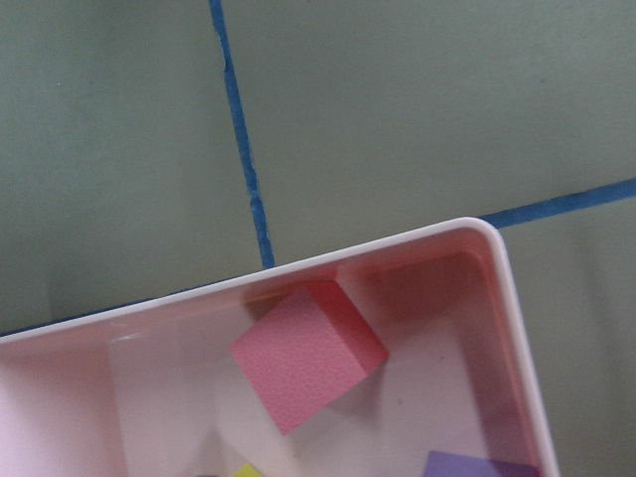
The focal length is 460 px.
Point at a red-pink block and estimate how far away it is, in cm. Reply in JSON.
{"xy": [312, 348], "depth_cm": 25.2}
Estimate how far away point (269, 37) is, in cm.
34.4
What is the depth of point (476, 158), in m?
0.289
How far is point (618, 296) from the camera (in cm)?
25.9
